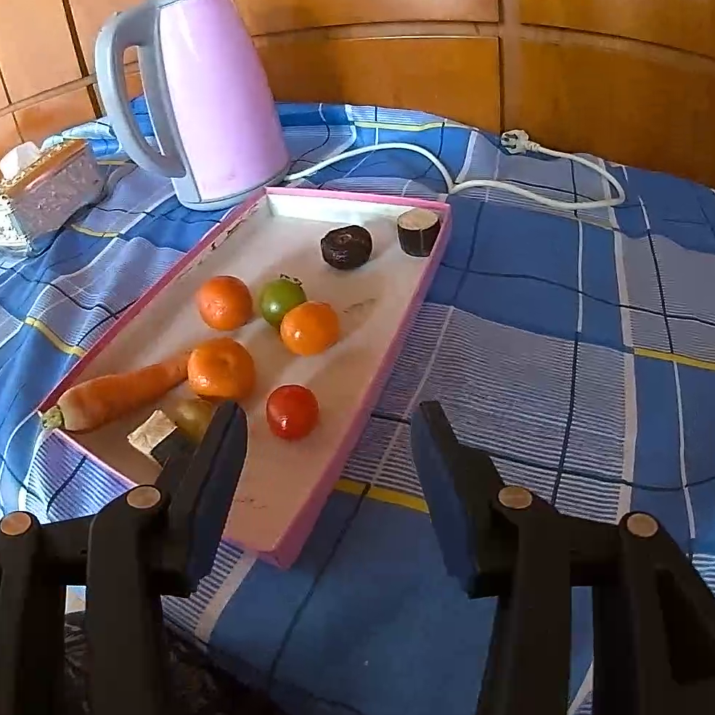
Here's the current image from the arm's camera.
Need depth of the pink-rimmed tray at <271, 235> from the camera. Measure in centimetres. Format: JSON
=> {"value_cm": 41.4}
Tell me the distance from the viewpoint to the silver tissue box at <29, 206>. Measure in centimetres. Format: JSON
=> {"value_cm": 47.4}
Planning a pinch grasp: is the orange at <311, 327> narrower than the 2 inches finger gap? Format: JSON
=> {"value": true}
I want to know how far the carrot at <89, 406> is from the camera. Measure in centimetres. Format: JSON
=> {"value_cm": 22.9}
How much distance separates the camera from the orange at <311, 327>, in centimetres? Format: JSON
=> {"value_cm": 27.3}
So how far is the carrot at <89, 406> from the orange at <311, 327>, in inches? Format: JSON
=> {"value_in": 5.7}
